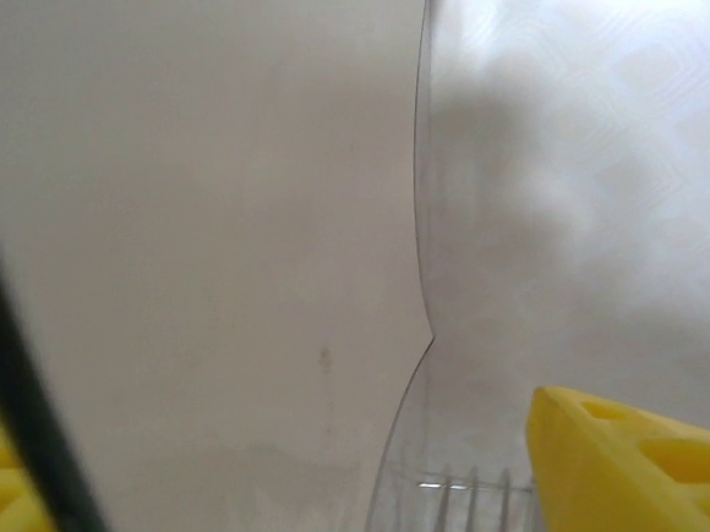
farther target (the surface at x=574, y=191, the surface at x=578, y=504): the surface at x=574, y=191
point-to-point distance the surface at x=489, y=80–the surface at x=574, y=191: 9 centimetres
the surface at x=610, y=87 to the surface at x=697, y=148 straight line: 6 centimetres
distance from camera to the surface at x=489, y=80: 29 centimetres
